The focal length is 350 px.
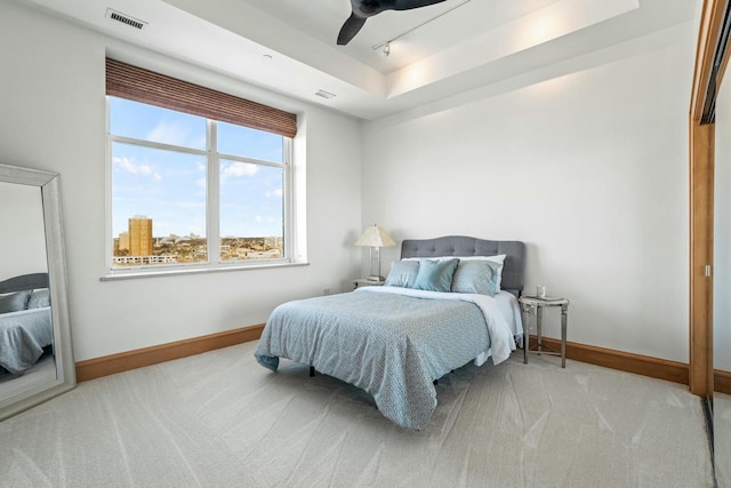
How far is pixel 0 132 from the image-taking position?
249cm

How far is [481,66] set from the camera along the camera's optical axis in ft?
11.1

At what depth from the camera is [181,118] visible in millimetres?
3637

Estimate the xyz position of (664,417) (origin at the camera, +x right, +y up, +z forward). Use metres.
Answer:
(1.83, -1.06, 2.16)

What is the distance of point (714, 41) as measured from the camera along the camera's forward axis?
1622 mm

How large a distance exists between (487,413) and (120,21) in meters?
3.84

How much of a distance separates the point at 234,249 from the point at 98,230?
1362mm

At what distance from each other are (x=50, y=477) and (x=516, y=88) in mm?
4494

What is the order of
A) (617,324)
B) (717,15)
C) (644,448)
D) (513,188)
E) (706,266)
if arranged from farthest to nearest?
(513,188)
(617,324)
(706,266)
(644,448)
(717,15)

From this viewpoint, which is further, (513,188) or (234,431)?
(513,188)

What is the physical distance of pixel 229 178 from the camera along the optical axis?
402 cm

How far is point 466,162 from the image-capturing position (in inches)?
158

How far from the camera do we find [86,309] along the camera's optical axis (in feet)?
9.34

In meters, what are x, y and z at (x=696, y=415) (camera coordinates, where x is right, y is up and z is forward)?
(2.04, -1.06, 2.18)

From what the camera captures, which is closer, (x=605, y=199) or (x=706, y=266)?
(x=706, y=266)

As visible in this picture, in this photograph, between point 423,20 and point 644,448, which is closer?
point 644,448

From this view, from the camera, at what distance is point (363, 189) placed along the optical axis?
511cm

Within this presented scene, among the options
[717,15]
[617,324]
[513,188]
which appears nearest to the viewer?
[717,15]

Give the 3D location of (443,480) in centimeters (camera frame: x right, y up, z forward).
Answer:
(36, -109, 162)

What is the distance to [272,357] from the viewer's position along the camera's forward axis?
9.61 feet

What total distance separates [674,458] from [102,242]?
4055mm

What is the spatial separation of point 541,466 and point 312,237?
3.41 metres

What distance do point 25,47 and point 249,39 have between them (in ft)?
5.17
